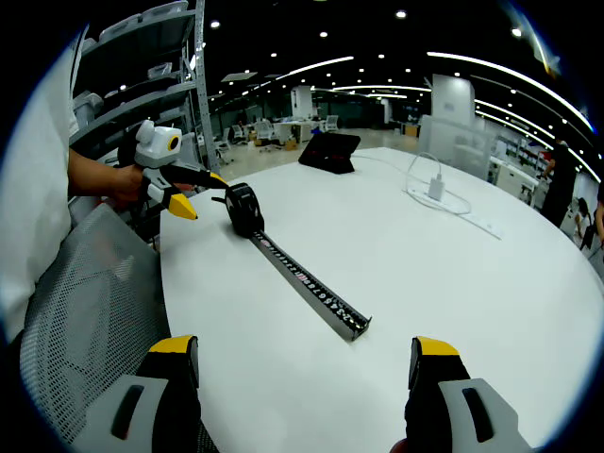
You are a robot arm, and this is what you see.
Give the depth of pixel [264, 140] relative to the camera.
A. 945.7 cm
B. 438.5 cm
B
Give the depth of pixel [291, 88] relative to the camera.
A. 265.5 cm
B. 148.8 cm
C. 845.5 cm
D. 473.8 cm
D
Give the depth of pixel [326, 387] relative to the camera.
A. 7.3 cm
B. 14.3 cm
B
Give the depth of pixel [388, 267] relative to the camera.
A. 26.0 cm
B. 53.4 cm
A
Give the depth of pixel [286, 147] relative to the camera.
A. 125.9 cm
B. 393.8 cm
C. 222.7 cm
B
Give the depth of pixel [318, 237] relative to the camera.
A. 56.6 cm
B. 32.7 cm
B
